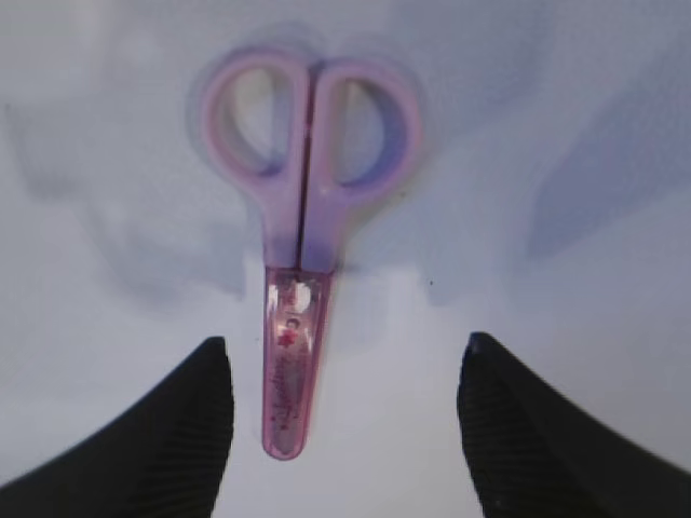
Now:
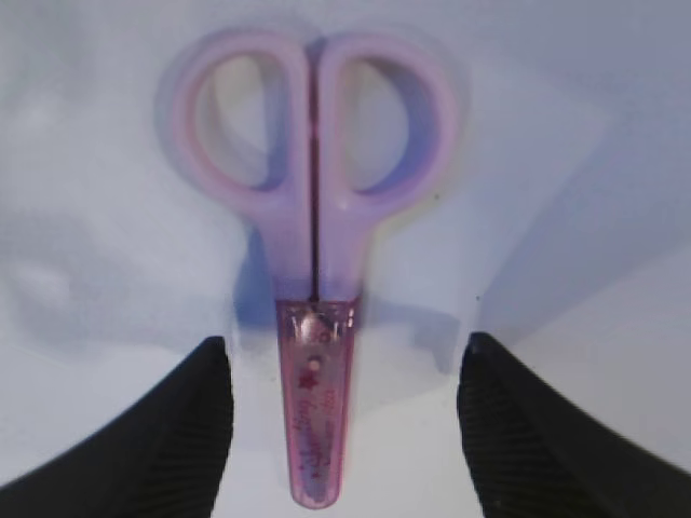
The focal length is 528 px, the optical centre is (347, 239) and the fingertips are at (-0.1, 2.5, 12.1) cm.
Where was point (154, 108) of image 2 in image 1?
[186, 104]
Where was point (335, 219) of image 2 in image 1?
[319, 203]
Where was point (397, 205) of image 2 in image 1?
[370, 196]
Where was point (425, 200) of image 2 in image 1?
[394, 196]
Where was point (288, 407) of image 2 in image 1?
[267, 362]
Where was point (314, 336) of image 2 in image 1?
[294, 300]
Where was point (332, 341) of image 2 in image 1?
[308, 306]
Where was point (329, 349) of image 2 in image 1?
[305, 313]
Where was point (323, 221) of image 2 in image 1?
[309, 204]
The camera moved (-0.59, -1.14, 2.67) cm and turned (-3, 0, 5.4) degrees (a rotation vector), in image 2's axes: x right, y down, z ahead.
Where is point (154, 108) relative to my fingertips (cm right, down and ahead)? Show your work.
Same point in image 1: (186, 104)
Lens distortion: small
Without the rotation = (186, 104) rotated by (3, 0, -5.4) degrees = (170, 90)
Disparity in y = 90 - 108 = -18 px
Pixels from centre = 90 - 239 = -149 px
Depth = (focal length * move down - pixels from centre * move ahead) / disparity = (528 * (-1.14) - (-149) * 2.67) / (-18) = (-601.92 - (-397.83)) / (-18) = -204.09 / (-18) = 11.3 cm
Right of the camera = (x - centre x) * depth / focal length = (154 - 347) * 11.3 / 528 = -4.1 cm
Down from the camera = (y - centre y) * depth / focal length = (108 - 239) * 11.3 / 528 = -2.8 cm
From the fingertips = (right, down, depth) - fingertips = (-4.1, -2.8, 11.3) - (-0.1, 2.5, 12.1) = (-4.0, -5.3, -0.8) cm
Between the fingers? no
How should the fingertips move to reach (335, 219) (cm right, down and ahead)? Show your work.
Same point in image 1: (319, 203)
Lens distortion: small
Without the rotation = (319, 203) rotated by (3, 0, -5.4) degrees = (314, 178)
Disparity in y = 178 - 219 = -41 px
Pixels from centre = 178 - 239 = -61 px
Depth = (focal length * move down - pixels from centre * move ahead) / disparity = (528 * (-1.14) - (-61) * 2.67) / (-41) = (-601.92 - (-162.87)) / (-41) = -439.05 / (-41) = 10.7 cm
Right of the camera = (x - centre x) * depth / focal length = (335 - 347) * 10.7 / 528 = -0.2 cm
Down from the camera = (y - centre y) * depth / focal length = (219 - 239) * 10.7 / 528 = -0.4 cm
From the fingertips = (right, down, depth) - fingertips = (-0.2, -0.4, 10.7) - (-0.1, 2.5, 12.1) = (-0.1, -2.9, -1.4) cm
Between the fingers? no
